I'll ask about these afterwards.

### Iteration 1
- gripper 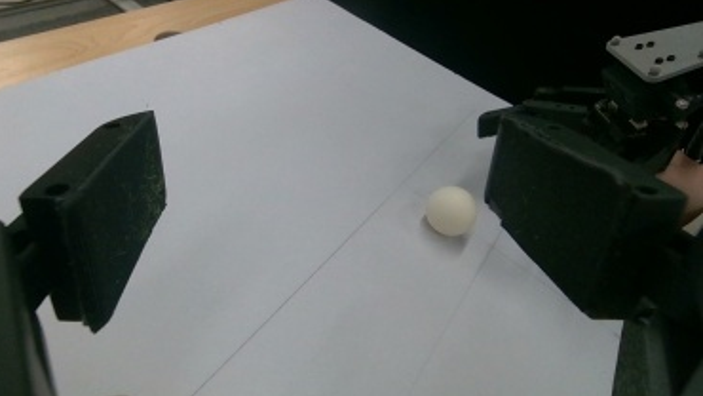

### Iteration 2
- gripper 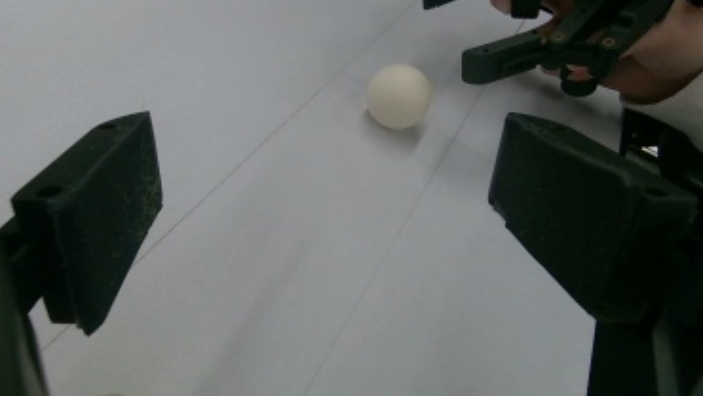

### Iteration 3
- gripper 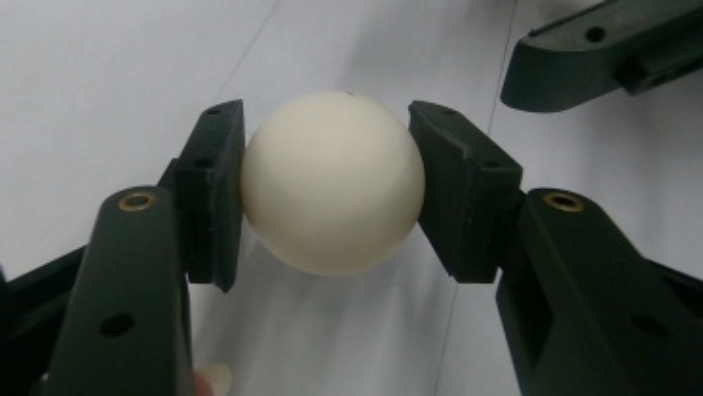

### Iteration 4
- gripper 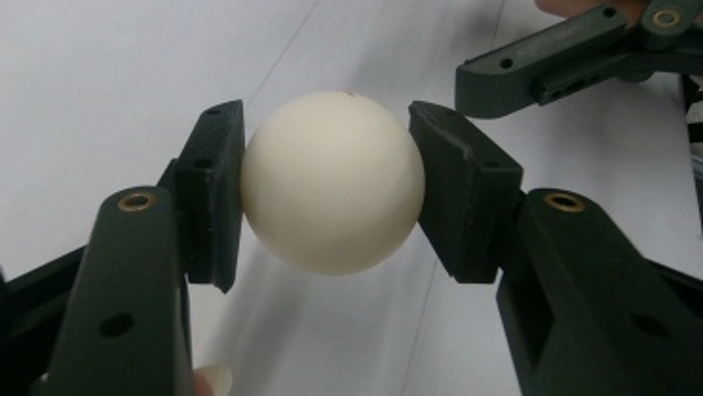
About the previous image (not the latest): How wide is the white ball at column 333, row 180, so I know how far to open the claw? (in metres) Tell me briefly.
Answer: Close to 0.04 m.
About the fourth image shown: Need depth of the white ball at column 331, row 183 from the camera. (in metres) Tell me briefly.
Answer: Looks like 0.07 m.
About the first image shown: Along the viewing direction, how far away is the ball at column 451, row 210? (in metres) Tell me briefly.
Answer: Roughly 0.32 m from the viewpoint.
